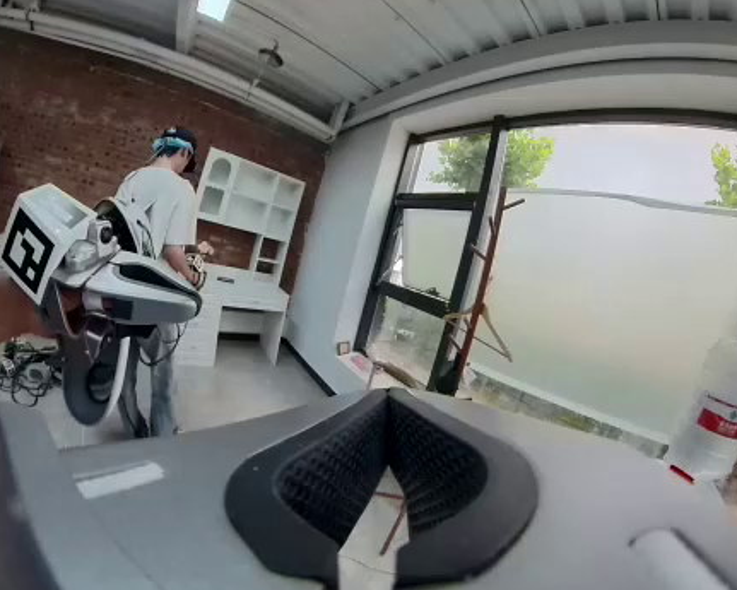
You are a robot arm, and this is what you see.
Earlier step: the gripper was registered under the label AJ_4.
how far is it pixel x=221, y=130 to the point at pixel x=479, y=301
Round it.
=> About 2.8 m
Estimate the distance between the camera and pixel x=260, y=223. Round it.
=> About 2.5 m
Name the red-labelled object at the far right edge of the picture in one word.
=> Bottle
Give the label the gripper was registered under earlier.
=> AJ_4
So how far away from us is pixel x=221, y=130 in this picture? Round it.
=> About 2.2 m
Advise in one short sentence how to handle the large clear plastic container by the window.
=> Grip it firmly but gently and keep it upright so the thin plastic doesn't crush or tip.
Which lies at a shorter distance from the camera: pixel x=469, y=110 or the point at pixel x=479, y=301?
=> The point at pixel x=479, y=301
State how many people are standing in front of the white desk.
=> One person
